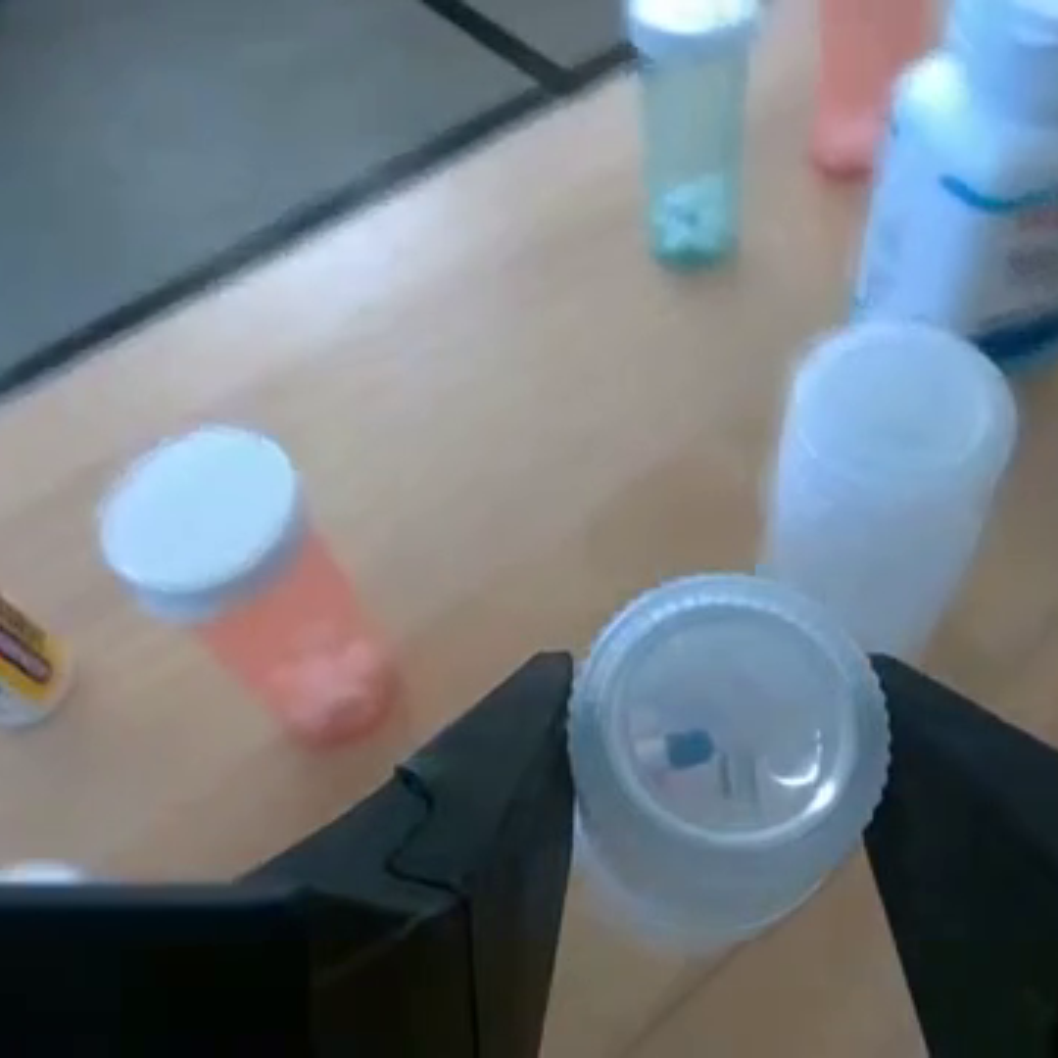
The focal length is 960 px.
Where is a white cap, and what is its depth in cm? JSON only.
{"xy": [204, 504], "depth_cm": 12.8}
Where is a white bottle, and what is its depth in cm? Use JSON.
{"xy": [1044, 107], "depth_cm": 15.6}
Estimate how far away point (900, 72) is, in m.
0.234
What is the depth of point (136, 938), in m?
0.034
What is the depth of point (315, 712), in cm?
16.4
